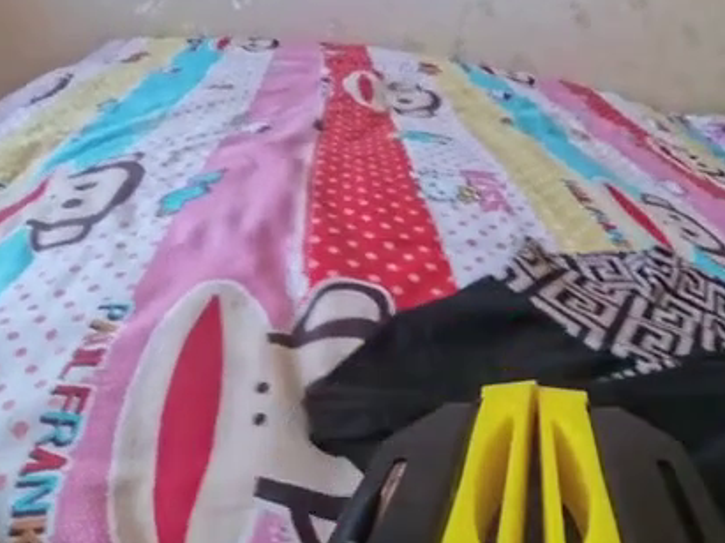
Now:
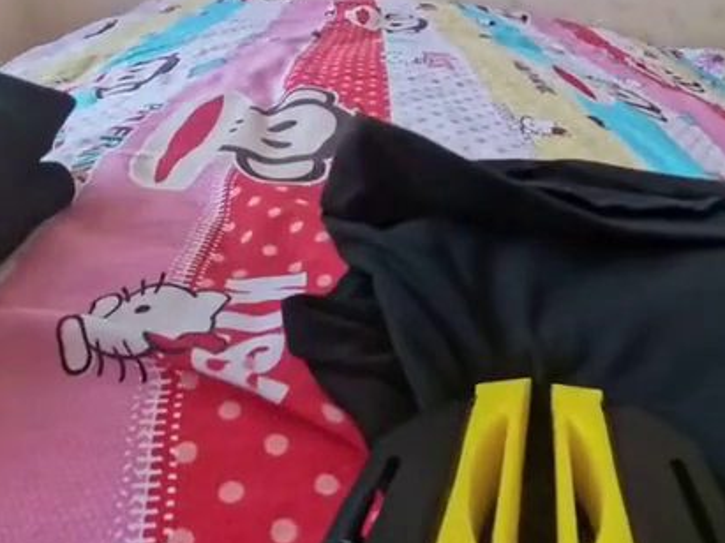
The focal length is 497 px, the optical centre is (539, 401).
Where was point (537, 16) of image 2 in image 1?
[543, 78]
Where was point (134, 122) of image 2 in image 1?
[94, 363]
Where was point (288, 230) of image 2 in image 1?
out of view
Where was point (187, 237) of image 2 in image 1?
out of view
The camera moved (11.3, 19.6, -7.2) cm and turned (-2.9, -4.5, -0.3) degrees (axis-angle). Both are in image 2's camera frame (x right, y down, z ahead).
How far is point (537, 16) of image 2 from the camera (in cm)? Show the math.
Same point in image 1: (543, 78)
Lens distortion: too large to triangulate
Depth ≈ 122.0 cm
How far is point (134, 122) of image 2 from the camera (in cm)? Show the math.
Same point in image 1: (94, 363)
Lens distortion: too large to triangulate
Depth ≈ 28.7 cm
